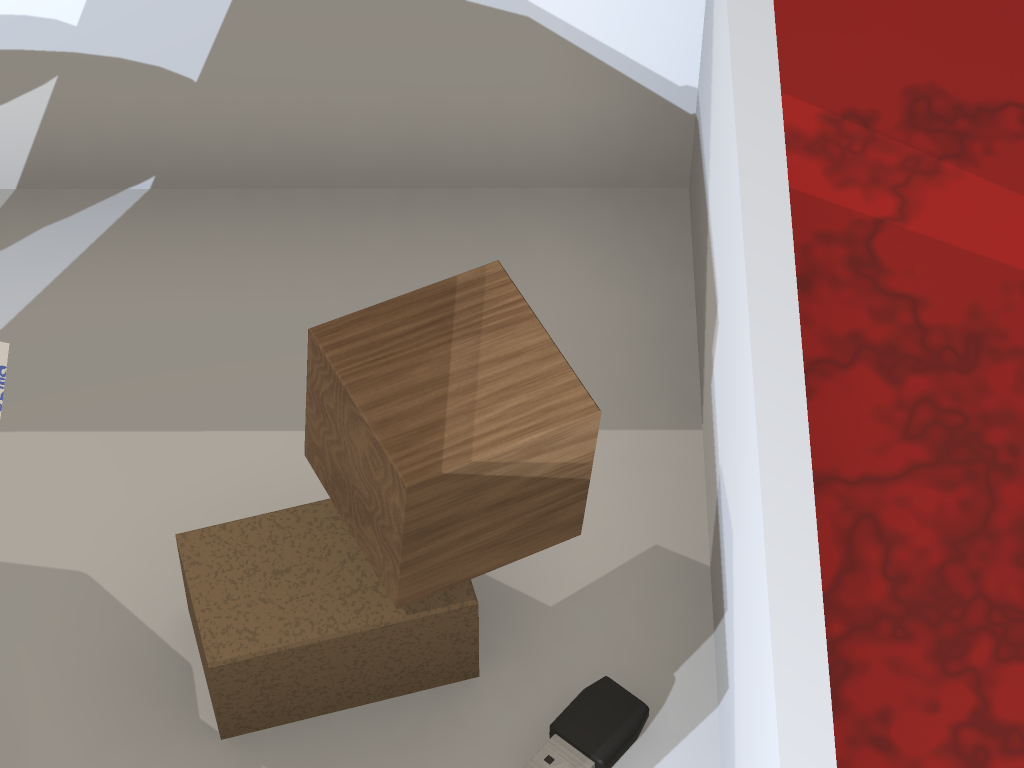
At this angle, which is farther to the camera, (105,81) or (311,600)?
(105,81)

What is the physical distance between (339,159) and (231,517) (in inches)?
4.24

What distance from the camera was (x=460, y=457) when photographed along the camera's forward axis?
1.945 ft

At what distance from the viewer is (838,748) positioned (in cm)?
65.0

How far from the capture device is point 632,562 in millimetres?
676

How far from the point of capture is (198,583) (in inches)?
24.84

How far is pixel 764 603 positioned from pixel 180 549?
0.516 ft

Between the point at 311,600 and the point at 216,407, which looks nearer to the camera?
the point at 311,600

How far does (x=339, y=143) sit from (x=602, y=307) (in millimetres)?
81

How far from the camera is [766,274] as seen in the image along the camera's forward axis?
1.902 ft

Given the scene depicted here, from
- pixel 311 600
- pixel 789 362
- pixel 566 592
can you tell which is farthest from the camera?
pixel 566 592

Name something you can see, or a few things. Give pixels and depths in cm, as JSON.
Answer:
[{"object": "cube", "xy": [448, 432], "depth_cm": 59.7}]

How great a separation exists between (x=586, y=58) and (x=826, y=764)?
9.67 inches

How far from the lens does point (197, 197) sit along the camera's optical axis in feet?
2.433

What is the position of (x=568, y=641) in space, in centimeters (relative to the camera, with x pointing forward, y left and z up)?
(66.3, -1.3, -6.1)

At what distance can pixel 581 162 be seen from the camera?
73.5cm

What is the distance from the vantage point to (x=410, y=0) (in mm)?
684

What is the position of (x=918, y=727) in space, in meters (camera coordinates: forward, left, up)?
(0.654, -0.096, -0.081)
